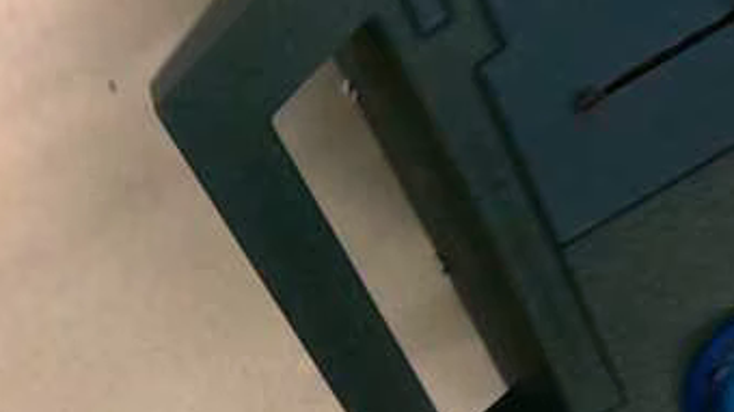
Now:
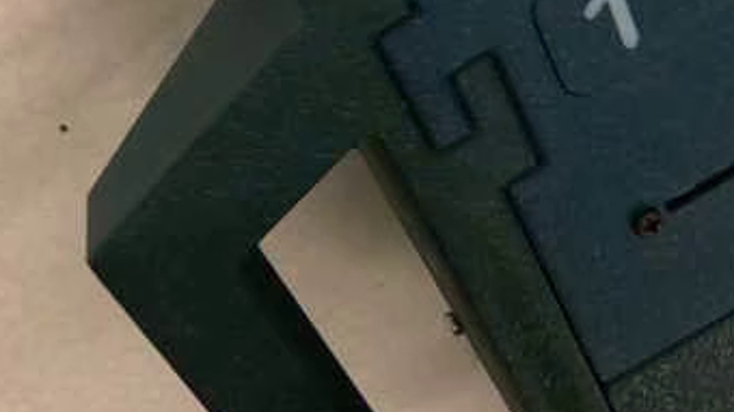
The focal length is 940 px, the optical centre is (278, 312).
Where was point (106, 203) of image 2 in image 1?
[176, 64]
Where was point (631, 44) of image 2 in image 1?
out of view
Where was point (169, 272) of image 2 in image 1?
[214, 122]
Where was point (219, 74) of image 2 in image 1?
out of view
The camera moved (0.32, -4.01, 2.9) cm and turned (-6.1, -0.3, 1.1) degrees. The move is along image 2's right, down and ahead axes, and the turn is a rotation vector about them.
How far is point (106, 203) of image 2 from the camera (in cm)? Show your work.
Same point in image 1: (176, 64)
Lens distortion: small
With the camera's turn undone = (176, 64) rotated by (6.1, 0.3, -1.1) degrees = (172, -44)
Shift in y = -44 - 203 = -247 px
Pixels from centre = -44 - 312 = -356 px
Depth = (focal length * move down - pixels from centre * move ahead) / shift = (940 * (-4.01) - (-356) * 2.9) / (-247) = (-3769.4 - (-1032.4)) / (-247) = -2737 / (-247) = 11.1 cm
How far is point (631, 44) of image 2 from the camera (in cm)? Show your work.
Same point in image 1: out of view, so can't triangulate
Depth ~ 10.8 cm
